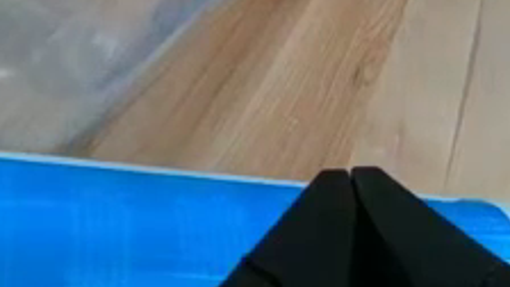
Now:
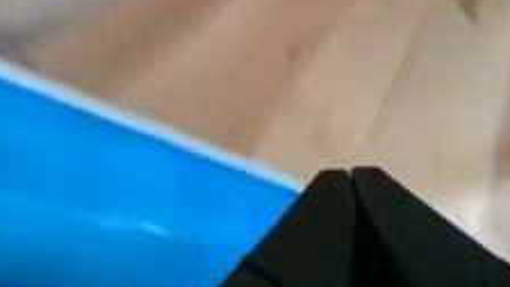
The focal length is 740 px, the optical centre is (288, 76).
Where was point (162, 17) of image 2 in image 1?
[216, 83]
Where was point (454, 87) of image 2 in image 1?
out of view
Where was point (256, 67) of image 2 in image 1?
[320, 103]
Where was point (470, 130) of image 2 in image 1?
out of view
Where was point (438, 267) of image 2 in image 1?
on the gripper
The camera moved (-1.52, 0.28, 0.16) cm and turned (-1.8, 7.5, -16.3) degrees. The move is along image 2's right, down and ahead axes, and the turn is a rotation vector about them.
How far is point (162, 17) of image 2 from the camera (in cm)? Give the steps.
In image 1: (216, 83)
Lens distortion: small
Without the rotation = (216, 83) rotated by (1.8, -7.5, 16.3) degrees = (122, 25)
Parallax in x = 122 - 162 = -40 px
Pixels from centre = 122 - 288 = -166 px
Depth = (focal length * move right - pixels from centre * move ahead) / parallax = (740 * (-1.52) - (-166) * 0.16) / (-40) = (-1124.8 - (-26.56)) / (-40) = -1098.24 / (-40) = 27.5 cm
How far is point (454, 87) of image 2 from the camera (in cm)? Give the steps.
In image 1: out of view, so can't triangulate
Depth by eye ~ 46.6 cm
